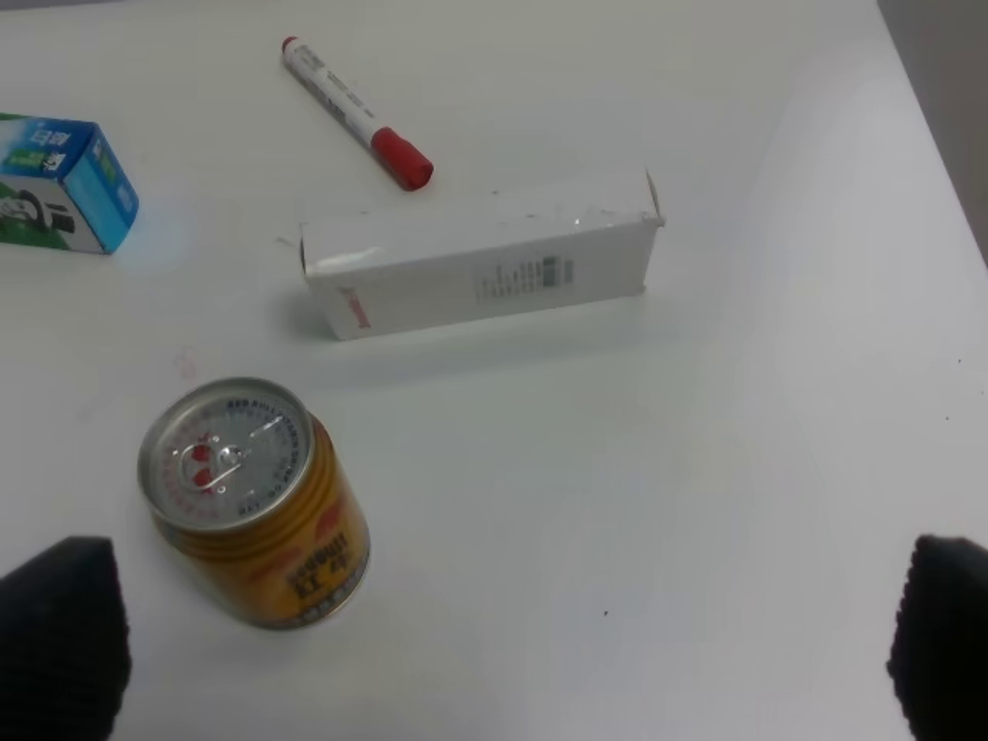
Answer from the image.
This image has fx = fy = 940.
the can measured width: 0.062m
